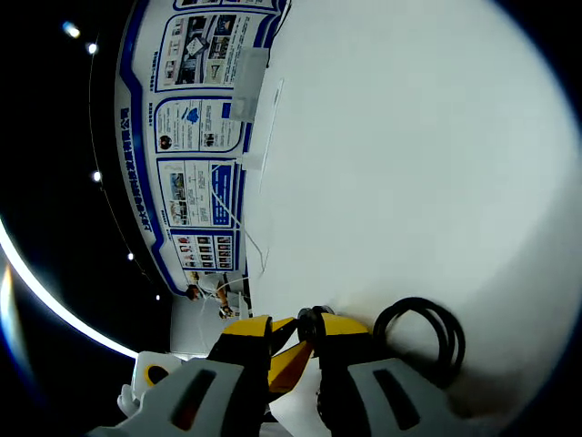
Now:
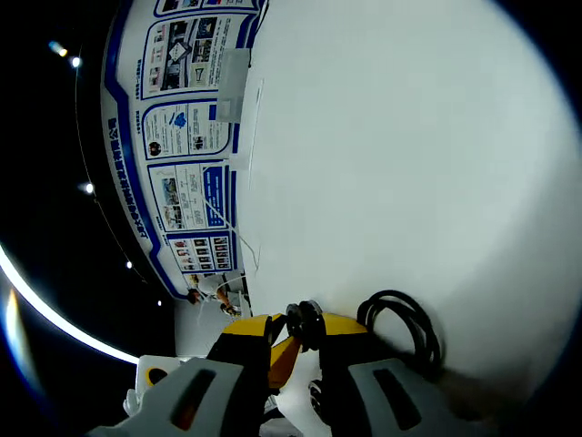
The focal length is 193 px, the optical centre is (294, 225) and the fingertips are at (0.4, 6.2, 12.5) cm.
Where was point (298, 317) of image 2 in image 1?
[311, 322]
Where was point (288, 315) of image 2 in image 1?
[301, 319]
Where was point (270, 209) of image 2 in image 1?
[284, 210]
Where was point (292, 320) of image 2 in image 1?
[304, 324]
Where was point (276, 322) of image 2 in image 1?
[287, 326]
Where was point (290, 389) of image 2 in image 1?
[297, 394]
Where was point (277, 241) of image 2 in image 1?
[290, 243]
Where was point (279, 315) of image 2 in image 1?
[291, 319]
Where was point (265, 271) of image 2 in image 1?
[273, 273]
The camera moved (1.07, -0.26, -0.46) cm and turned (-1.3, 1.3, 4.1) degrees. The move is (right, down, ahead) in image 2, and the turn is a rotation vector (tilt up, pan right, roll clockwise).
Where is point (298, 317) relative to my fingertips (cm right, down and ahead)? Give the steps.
In image 1: (311, 322)
Lens distortion: too large to triangulate
Depth ~ 12.3 cm
Right of the camera ~ 0.3 cm
Down from the camera ~ 6.4 cm
Offset = (right, down, depth) - fingertips = (0.3, 6.4, 12.3) - (0.4, 6.2, 12.5) = (-0.1, 0.2, -0.2) cm
Between the fingers? yes
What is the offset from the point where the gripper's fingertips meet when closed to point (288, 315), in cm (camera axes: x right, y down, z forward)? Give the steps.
In image 1: (301, 319)
Lens distortion: too large to triangulate
Depth ~ 13.7 cm
Right of the camera ~ -0.5 cm
Down from the camera ~ 6.9 cm
Offset = (right, down, depth) - fingertips = (-0.5, 6.9, 13.7) - (0.4, 6.2, 12.5) = (-0.9, 0.7, 1.2) cm
Between the fingers? maybe
